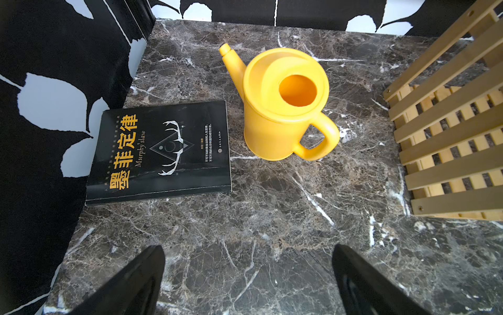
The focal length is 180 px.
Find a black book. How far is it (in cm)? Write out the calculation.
Location: (161, 155)
Edge pixels: (94, 157), (228, 146)
Span in the image = √((228 − 94)² + (157 − 146)²) = 134 px
Physical span ≈ 20.7 cm
Depth = focal length × physical span ÷ span in the image = 180 × 20.7 ÷ 134 = 27.8 cm
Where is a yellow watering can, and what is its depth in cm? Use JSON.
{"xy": [282, 84], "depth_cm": 19.8}
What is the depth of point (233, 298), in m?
0.222
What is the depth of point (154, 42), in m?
0.380
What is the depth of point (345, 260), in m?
0.085
